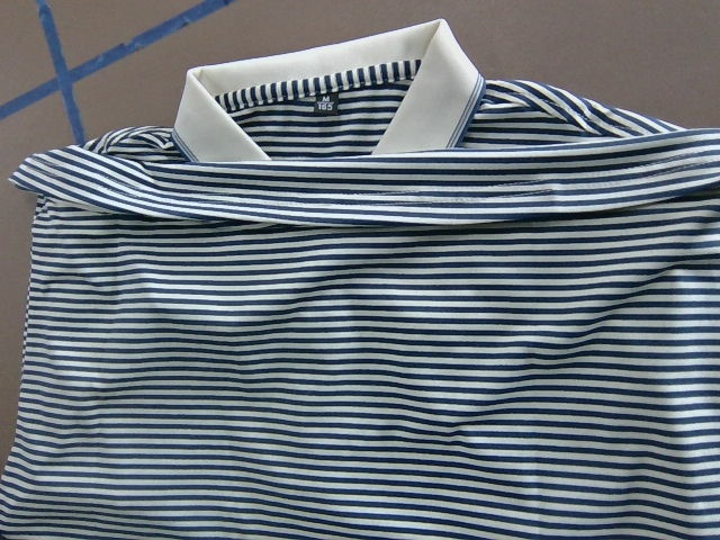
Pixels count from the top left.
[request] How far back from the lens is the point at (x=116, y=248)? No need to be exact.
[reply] 33 cm
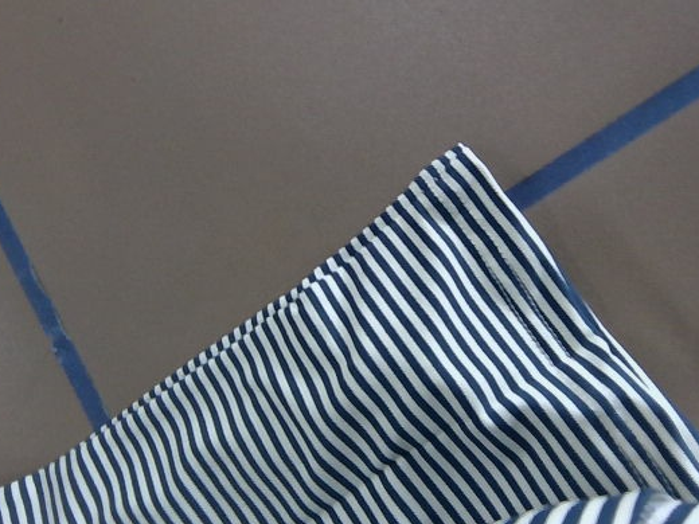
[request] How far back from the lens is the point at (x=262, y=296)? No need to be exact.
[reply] 25 cm
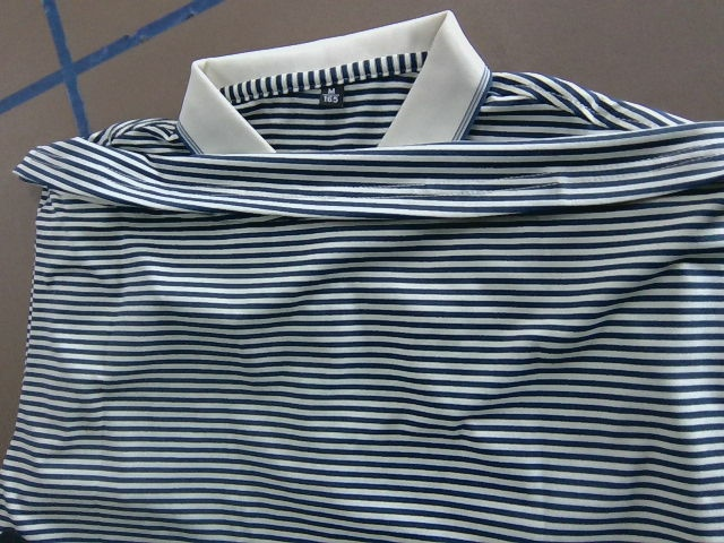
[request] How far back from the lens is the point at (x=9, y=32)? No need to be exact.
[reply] 37 cm
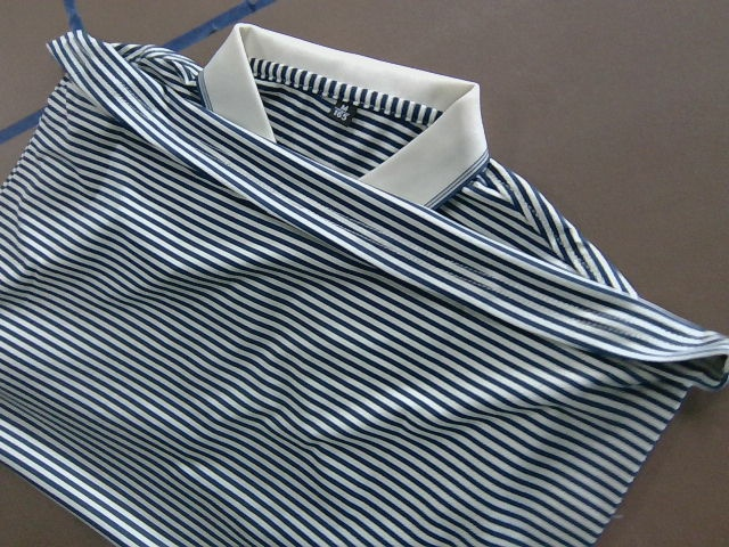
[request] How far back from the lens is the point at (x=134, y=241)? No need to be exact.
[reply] 33 cm
